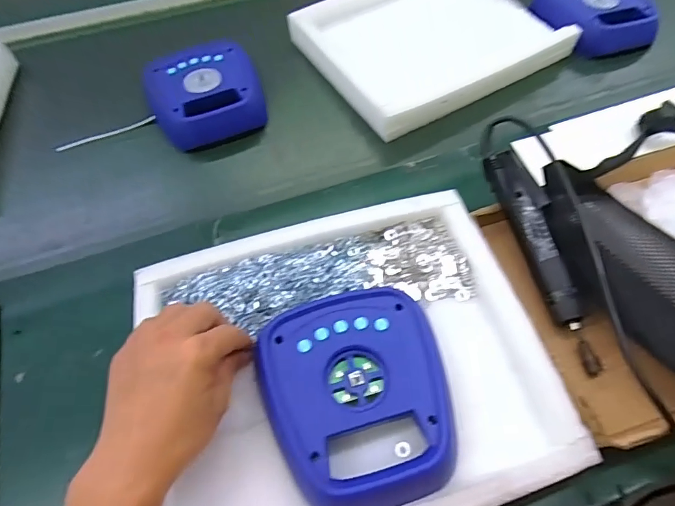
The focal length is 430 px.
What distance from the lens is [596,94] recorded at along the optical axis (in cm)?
62.5

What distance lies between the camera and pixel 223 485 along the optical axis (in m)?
0.35

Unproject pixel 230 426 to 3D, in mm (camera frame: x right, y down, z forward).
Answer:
(-94, 151, 374)

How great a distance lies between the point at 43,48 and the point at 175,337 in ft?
2.23

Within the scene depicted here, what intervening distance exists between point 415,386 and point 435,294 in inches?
4.45

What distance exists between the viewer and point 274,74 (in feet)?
2.23

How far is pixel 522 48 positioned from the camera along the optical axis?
664mm

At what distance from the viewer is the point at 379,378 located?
371 mm

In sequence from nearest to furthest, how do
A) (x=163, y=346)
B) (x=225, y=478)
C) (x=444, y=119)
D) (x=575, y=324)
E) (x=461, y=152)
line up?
(x=163, y=346)
(x=225, y=478)
(x=575, y=324)
(x=461, y=152)
(x=444, y=119)

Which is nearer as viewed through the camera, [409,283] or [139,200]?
[409,283]

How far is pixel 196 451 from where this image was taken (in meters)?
0.31

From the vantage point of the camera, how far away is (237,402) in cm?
38.4

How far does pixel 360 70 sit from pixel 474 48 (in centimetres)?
18.8

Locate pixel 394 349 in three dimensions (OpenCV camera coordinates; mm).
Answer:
(50, 84, 374)

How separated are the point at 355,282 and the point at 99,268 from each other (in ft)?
1.10

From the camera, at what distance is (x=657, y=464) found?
357mm

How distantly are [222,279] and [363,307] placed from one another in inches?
5.81

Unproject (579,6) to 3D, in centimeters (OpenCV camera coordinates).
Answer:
(38.1, -39.0, 67.6)

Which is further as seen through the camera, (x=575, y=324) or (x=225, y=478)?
(x=575, y=324)

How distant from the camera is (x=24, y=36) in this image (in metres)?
0.71

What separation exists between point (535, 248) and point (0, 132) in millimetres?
732

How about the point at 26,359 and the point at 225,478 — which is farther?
the point at 26,359

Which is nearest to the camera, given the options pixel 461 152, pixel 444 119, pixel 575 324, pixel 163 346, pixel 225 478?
pixel 163 346
